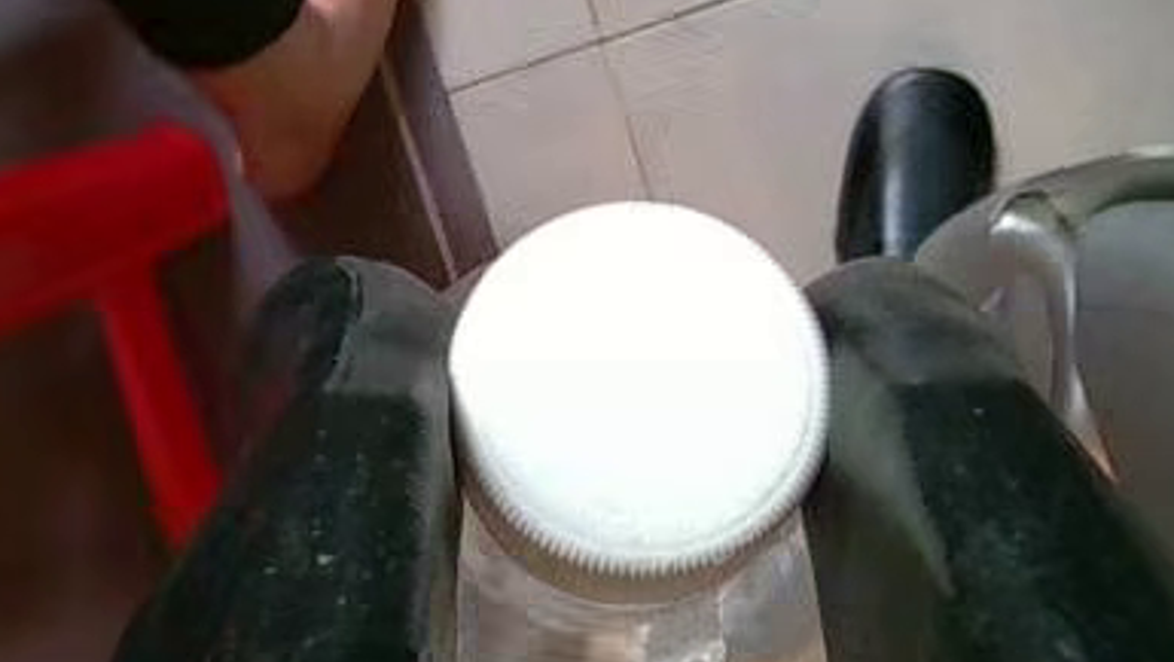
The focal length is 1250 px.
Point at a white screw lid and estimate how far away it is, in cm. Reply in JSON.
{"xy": [638, 355], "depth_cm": 8.7}
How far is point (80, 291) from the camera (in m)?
0.592
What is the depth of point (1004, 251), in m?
0.317
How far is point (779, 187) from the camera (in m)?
0.669
